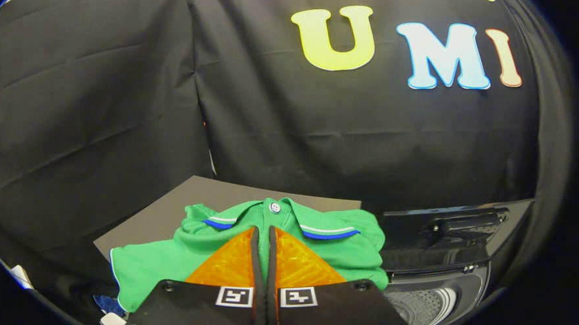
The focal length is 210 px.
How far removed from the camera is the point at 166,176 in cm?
77.6

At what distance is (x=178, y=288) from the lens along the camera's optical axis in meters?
0.06

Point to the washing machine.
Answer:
[433,293]

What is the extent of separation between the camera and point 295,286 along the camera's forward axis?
7.5 cm

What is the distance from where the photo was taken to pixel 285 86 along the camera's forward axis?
0.82 metres

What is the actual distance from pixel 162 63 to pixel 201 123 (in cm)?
34.9

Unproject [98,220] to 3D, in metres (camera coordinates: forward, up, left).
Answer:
(0.542, -0.282, 0.715)

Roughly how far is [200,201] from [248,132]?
0.60m

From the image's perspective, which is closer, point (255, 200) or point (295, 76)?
point (255, 200)

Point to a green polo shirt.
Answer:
(152, 267)

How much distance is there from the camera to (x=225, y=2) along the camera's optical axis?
65.9cm

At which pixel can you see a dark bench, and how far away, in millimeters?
(152, 215), 322 millimeters

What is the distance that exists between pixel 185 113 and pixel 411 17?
1040 millimetres

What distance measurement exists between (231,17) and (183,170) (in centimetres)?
80.4

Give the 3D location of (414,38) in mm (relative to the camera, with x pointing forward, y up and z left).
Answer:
(571, 517, -495)

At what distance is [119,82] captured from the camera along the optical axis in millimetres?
533

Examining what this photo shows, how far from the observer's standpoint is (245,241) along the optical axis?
115 mm

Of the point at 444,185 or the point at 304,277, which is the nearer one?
the point at 304,277

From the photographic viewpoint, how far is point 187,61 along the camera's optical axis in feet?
2.43

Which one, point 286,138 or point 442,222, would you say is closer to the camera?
point 442,222
